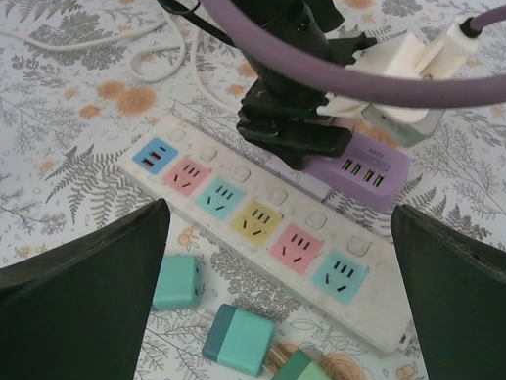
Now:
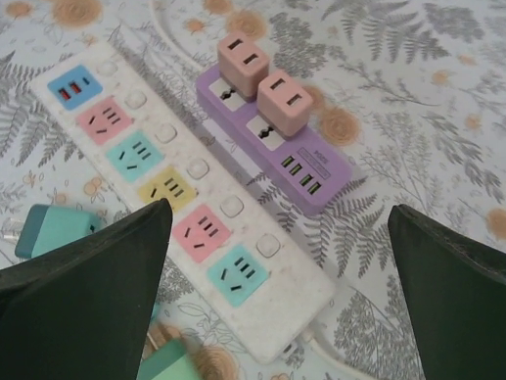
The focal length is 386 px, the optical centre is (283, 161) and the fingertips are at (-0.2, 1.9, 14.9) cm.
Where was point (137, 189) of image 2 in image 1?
[230, 223]
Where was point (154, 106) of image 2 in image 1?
[224, 155]
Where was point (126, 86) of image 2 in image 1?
[197, 145]
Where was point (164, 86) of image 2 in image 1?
[225, 142]
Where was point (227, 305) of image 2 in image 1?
[338, 304]
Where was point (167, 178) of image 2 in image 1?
[253, 210]
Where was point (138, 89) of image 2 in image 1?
[208, 145]
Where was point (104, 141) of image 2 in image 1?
[190, 192]
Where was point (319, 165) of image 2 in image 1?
[376, 160]
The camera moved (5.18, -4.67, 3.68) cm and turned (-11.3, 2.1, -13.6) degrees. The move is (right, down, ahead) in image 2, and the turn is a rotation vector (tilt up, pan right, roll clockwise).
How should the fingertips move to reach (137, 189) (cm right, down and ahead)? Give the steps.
Same point in image 1: (230, 223)
Lens distortion: small
Without the rotation = (230, 223) rotated by (11.3, -2.1, 13.6) degrees = (212, 131)
Shift in x = 212 - 137 = 75 px
Pixels from centre = 212 - 283 = -71 px
Depth = (focal length * move right - pixels from centre * move ahead) / shift = (386 * 5.18 - (-71) * 3.68) / 75 = (1999.48 - (-261.28)) / 75 = 2260.76 / 75 = 30.1 cm
Right of the camera = (x - centre x) * depth / focal length = (137 - 283) * 30.1 / 386 = -11.4 cm
Down from the camera = (y - centre y) * depth / focal length = (189 - 161) * 30.1 / 386 = 2.2 cm
Offset = (right, down, depth) - fingertips = (-11.4, 2.2, 30.1) - (-0.2, 1.9, 14.9) = (-11.2, 0.3, 15.2) cm
Would closing now pinch that exact spot? no
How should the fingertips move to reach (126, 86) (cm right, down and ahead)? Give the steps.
Same point in image 1: (197, 145)
Lens distortion: small
Without the rotation = (197, 145) rotated by (11.3, -2.1, 13.6) degrees = (195, 45)
Shift in x = 195 - 126 = 69 px
Pixels from centre = 195 - 283 = -88 px
Depth = (focal length * move right - pixels from centre * move ahead) / shift = (386 * 5.18 - (-88) * 3.68) / 69 = (1999.48 - (-323.84)) / 69 = 2323.32 / 69 = 33.7 cm
Right of the camera: about -13.8 cm
Down from the camera: about -6.6 cm
Offset = (right, down, depth) - fingertips = (-13.8, -6.6, 33.7) - (-0.2, 1.9, 14.9) = (-13.6, -8.5, 18.8) cm
Would closing now pinch that exact spot? no
